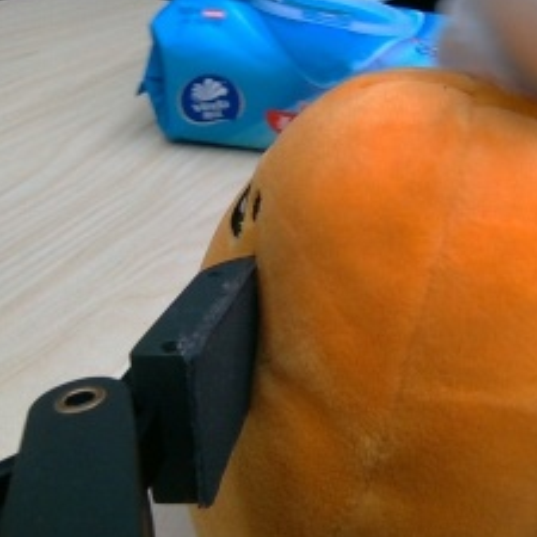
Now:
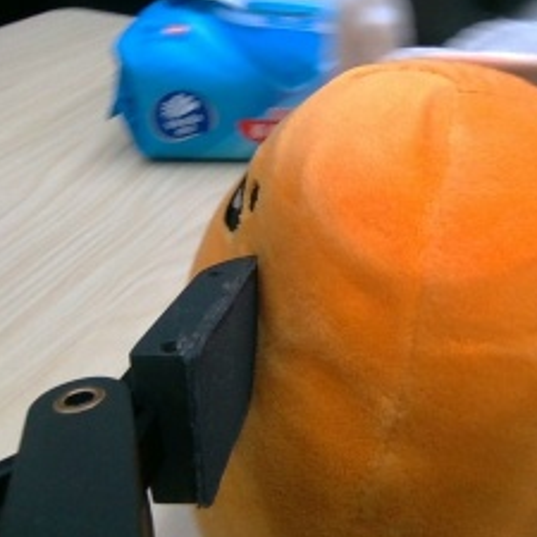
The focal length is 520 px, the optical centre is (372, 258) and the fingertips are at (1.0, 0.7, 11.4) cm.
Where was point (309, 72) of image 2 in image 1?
[342, 70]
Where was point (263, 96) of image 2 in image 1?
[294, 89]
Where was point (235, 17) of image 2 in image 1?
[272, 8]
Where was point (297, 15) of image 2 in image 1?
[331, 12]
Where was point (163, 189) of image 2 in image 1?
[184, 171]
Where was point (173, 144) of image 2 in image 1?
[198, 127]
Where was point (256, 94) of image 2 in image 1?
[287, 86]
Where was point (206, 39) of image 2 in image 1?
[242, 26]
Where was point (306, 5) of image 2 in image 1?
[339, 3]
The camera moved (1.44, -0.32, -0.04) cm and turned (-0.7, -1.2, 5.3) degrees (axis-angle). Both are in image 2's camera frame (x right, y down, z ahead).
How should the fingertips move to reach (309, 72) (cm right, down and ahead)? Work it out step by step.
In image 1: (342, 70)
Lens distortion: small
Without the rotation = (342, 70) rotated by (0.7, 1.2, -5.3) degrees = (335, 66)
Parallax in x = 335 − 309 = 26 px
Pixels from centre = 335 − 372 = -37 px
Depth = (focal length × move right − pixels from centre × move ahead) / parallax = (520 × 1.44 − (-37) × (-0.04)) / 26 = (748.8 − 1.48) / 26 = 747.32 / 26 = 28.7 cm
Right of the camera = (x − centre x) × depth / focal length = (309 − 372) × 28.7 / 520 = -3.5 cm
Down from the camera = (y − centre y) × depth / focal length = (72 − 258) × 28.7 / 520 = -10.3 cm
Offset = (right, down, depth) − fingertips = (-3.5, -10.3, 28.7) − (1.0, 0.7, 11.4) = (-4.5, -11.0, 17.3) cm
Is that point where the fingertips would close? no
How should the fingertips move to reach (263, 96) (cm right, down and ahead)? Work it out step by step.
In image 1: (294, 89)
Lens distortion: small
Without the rotation = (294, 89) rotated by (0.7, 1.2, -5.3) degrees = (289, 90)
Parallax in x = 289 − 263 = 26 px
Pixels from centre = 289 − 372 = -83 px
Depth = (focal length × move right − pixels from centre × move ahead) / parallax = (520 × 1.44 − (-83) × (-0.04)) / 26 = (748.8 − 3.32) / 26 = 745.48 / 26 = 28.7 cm
Right of the camera = (x − centre x) × depth / focal length = (263 − 372) × 28.7 / 520 = -6.0 cm
Down from the camera = (y − centre y) × depth / focal length = (96 − 258) × 28.7 / 520 = -8.9 cm
Offset = (right, down, depth) − fingertips = (-6.0, -8.9, 28.7) − (1.0, 0.7, 11.4) = (-7.0, -9.6, 17.3) cm
Is that point where the fingertips would close? no
